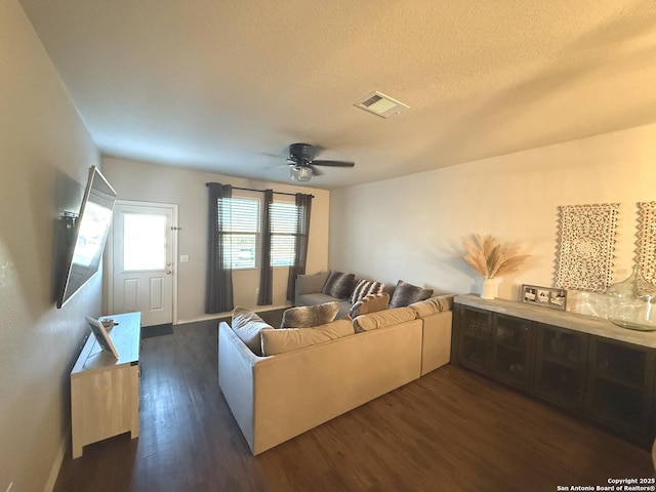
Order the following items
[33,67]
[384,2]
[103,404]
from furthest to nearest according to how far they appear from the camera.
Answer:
[103,404] → [33,67] → [384,2]

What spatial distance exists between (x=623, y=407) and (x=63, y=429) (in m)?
4.21

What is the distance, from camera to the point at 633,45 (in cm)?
130

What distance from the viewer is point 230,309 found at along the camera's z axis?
4.64 meters

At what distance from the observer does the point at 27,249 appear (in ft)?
4.22

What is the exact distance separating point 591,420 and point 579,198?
202 cm

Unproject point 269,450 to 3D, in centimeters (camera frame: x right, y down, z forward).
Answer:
(-42, 146, 182)

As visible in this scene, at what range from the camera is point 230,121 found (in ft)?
7.46

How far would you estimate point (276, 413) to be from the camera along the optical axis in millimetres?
1831

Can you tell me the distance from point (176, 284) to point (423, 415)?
3966mm

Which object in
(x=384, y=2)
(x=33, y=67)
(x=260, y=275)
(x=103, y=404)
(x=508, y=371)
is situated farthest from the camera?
(x=260, y=275)

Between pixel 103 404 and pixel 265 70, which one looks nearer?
pixel 265 70

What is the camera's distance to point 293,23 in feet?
3.99

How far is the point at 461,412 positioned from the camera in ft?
7.48

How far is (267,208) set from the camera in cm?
488

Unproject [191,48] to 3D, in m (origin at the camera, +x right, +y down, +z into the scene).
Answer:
(-0.75, -1.08, 1.39)

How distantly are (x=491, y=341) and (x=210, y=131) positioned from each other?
369cm

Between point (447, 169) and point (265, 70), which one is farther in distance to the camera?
point (447, 169)

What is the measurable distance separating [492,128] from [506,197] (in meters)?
1.08

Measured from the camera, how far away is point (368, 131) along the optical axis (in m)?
2.45

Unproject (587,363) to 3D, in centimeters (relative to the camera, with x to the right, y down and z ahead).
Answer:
(222, 100, 218)

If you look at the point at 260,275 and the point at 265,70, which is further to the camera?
the point at 260,275

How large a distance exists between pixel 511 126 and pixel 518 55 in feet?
3.59
